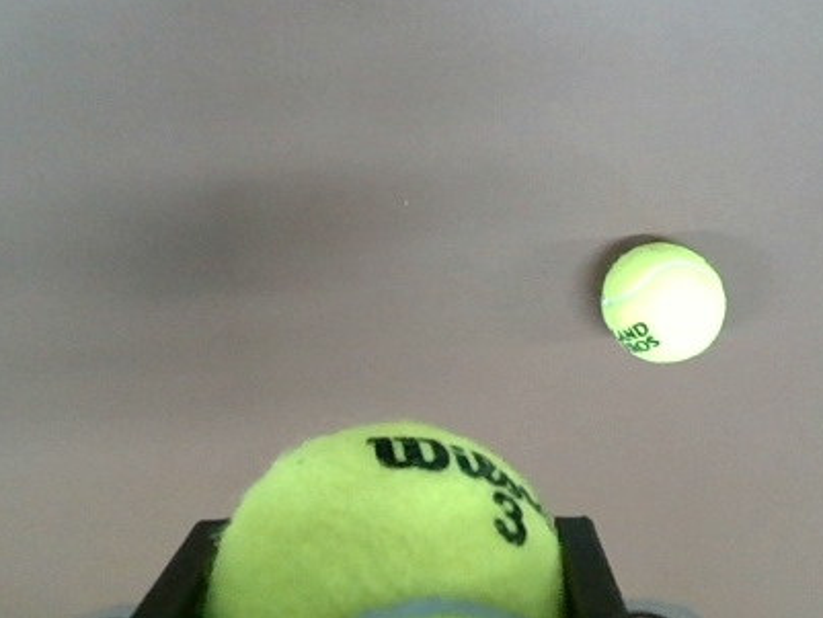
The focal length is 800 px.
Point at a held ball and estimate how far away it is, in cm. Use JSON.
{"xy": [384, 584], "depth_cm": 11.1}
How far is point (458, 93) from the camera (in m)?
0.434
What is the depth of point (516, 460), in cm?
52.9
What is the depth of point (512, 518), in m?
0.125
